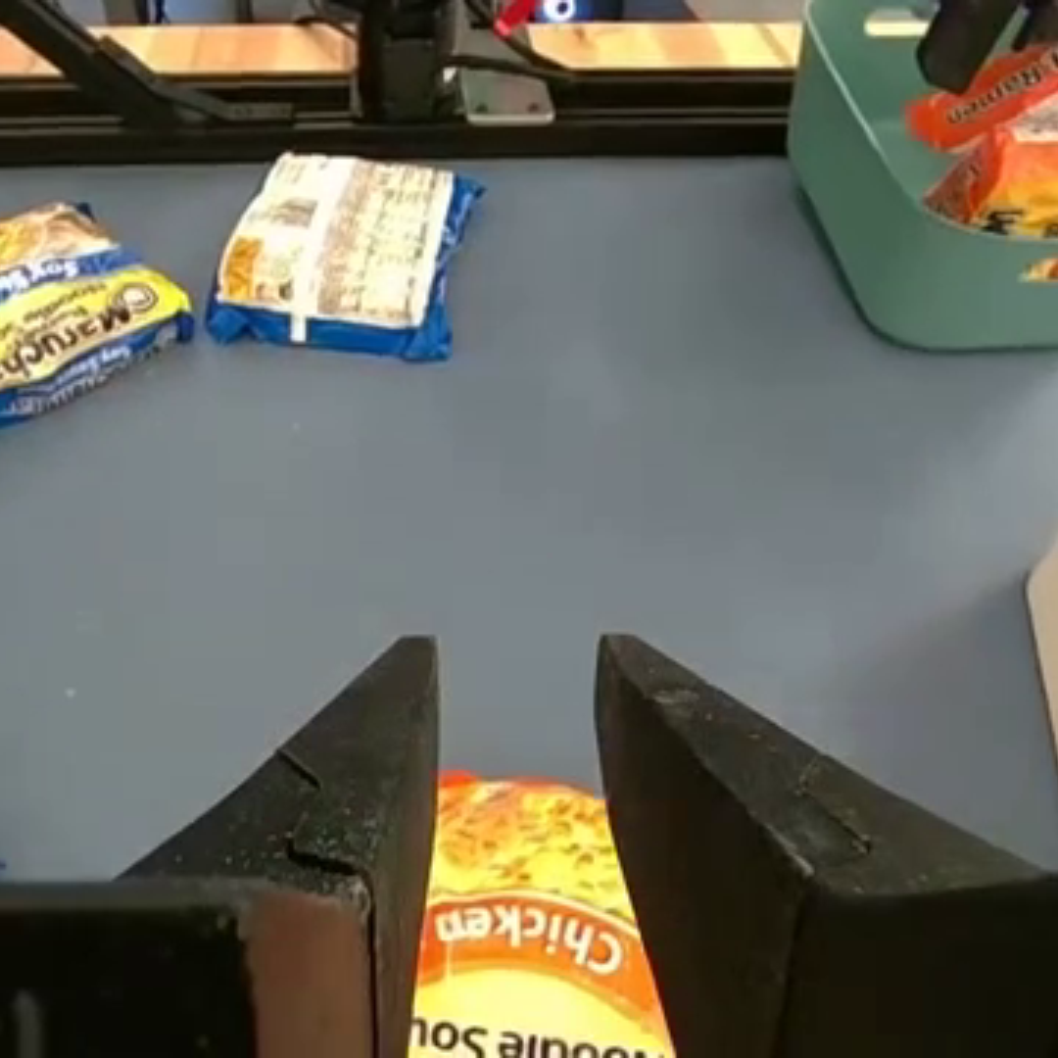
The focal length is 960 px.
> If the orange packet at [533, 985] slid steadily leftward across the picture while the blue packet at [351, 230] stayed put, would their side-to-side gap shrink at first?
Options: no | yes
yes
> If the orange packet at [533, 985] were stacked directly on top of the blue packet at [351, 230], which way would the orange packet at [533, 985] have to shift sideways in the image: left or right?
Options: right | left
left
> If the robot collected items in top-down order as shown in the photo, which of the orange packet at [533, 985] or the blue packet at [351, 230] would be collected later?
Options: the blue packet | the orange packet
the orange packet
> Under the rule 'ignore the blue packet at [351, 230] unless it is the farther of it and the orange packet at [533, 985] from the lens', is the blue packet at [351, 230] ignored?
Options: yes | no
no
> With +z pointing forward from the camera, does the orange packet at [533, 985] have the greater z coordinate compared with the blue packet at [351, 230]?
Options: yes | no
no
